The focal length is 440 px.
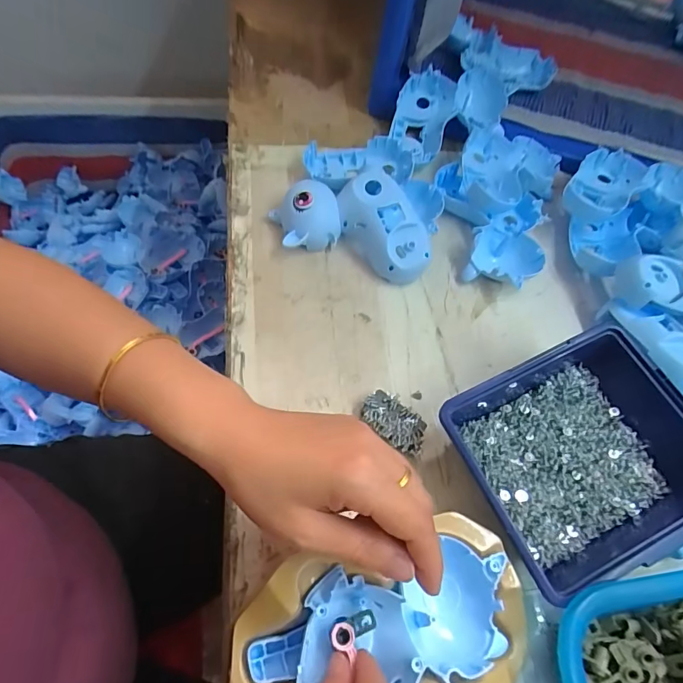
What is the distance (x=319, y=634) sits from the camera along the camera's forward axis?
0.846 feet

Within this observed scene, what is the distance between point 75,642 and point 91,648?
0.02 metres

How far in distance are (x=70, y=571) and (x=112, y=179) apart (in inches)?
40.71

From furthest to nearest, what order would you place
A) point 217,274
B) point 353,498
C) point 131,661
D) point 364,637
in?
point 217,274
point 131,661
point 364,637
point 353,498

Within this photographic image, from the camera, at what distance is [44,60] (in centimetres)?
104.6

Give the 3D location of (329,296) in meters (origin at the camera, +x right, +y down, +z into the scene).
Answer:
(-0.011, -0.043, 0.411)

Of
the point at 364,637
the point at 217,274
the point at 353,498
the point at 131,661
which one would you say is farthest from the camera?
the point at 217,274

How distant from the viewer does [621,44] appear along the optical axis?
0.73m

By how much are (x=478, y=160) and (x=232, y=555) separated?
0.47 m

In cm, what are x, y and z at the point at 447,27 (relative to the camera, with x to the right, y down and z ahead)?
(12.4, -36.9, 51.4)

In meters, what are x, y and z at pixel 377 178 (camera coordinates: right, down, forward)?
(0.035, -0.159, 0.427)

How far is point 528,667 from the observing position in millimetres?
295

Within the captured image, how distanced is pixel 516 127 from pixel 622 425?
38.2cm

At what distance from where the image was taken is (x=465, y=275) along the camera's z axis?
443 mm

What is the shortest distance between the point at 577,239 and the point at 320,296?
30.1 centimetres

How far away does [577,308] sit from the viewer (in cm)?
45.1

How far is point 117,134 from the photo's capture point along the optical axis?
3.259 feet

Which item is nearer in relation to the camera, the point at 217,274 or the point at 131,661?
the point at 131,661

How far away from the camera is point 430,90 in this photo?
527mm

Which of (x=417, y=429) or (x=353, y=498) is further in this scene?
(x=417, y=429)

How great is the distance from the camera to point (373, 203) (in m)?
0.42

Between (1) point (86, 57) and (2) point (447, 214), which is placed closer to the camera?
(2) point (447, 214)

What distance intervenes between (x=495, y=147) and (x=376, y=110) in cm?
17.9
